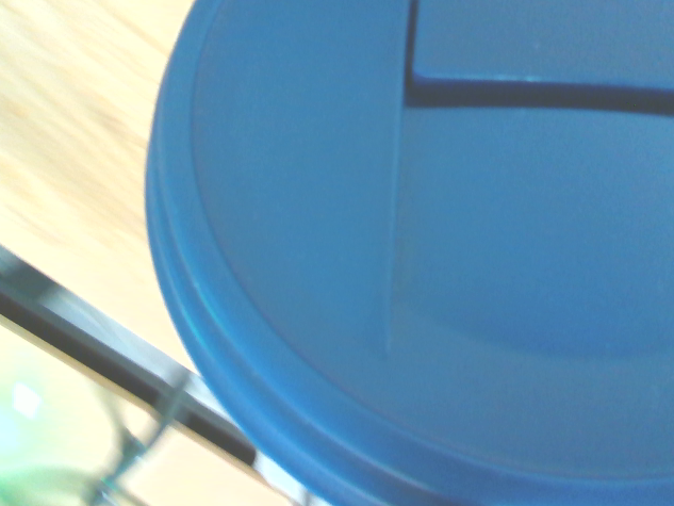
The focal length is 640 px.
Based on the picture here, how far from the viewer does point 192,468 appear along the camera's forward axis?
2.321 ft

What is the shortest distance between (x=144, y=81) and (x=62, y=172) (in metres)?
0.071

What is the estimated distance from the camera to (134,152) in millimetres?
359

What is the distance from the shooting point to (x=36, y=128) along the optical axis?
354mm

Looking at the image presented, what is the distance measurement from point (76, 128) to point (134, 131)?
3.1cm

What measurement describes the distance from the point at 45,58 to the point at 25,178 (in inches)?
2.69

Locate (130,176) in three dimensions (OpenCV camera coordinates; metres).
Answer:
(-0.116, -0.043, 0.364)

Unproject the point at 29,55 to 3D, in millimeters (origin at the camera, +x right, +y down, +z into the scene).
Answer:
(-161, -103, 340)

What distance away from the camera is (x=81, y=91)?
0.347 meters

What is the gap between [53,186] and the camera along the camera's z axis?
366mm

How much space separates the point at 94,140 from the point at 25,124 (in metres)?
0.037

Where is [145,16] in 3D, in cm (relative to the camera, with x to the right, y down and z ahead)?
(-9.9, -12.2, 33.5)

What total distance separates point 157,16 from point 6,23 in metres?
0.077

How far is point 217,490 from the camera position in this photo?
2.350 feet

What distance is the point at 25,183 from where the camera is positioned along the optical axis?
14.37 inches

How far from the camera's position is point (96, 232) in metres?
0.375

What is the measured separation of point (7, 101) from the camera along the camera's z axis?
0.349 m

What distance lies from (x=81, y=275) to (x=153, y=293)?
4.3 centimetres
